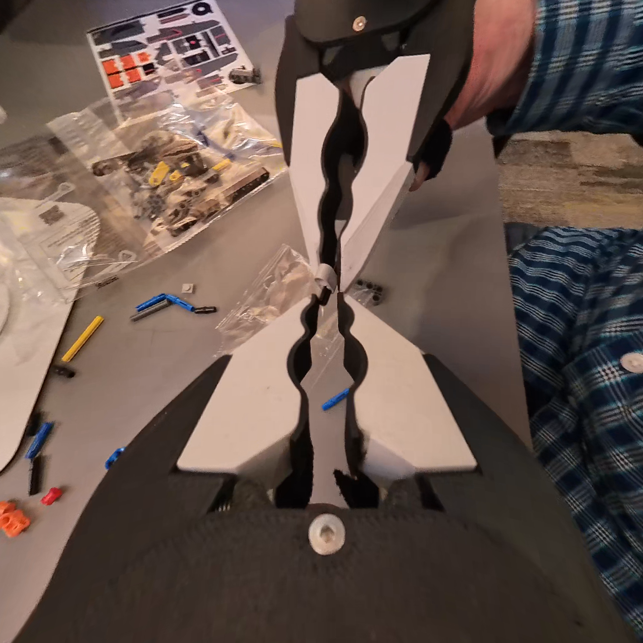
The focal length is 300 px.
At what distance from the camera does the surface at (198, 417) appear? Round it. Tell me briefly.
Answer: About 7 cm.
camera to the surface at (109, 158) distance pls
Round it. Tell me briefly.
Answer: Roughly 28 cm.
Which one is deeper in the image, the surface at (130, 191) or the surface at (155, 357)? Tell me briefly.
Answer: The surface at (130, 191), I'd say.
Find the distance between the surface at (558, 302) and the camera. Round it. Answer in a sentence.
Answer: It's roughly 25 cm from the lens.
Guess how far the surface at (337, 357) is from the lens. Round it. Tell me briefly.
Answer: Somewhere near 23 cm.
Report the depth value at the surface at (16, 302). Round it. Tell me briefly.
Answer: Somewhere near 24 cm.
